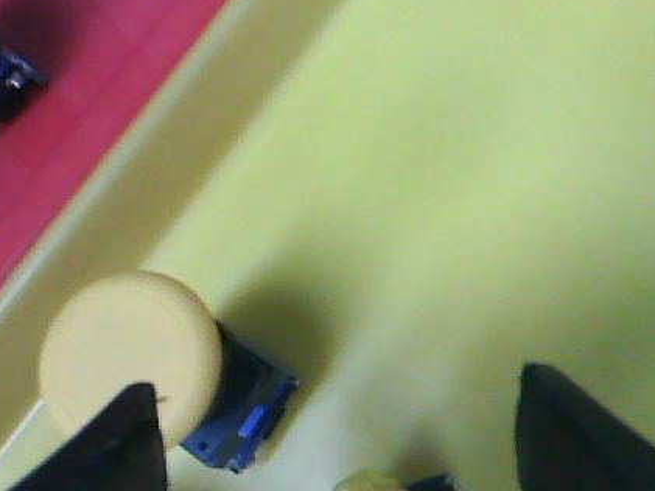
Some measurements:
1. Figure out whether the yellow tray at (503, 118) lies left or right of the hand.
Right, as far as I can tell.
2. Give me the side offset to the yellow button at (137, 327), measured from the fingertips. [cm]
That's 4.3 centimetres left.
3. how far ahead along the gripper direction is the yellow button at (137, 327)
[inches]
The yellow button at (137, 327): 1.6 inches.
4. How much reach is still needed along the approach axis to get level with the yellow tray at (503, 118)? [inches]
Around 5.3 inches to go.
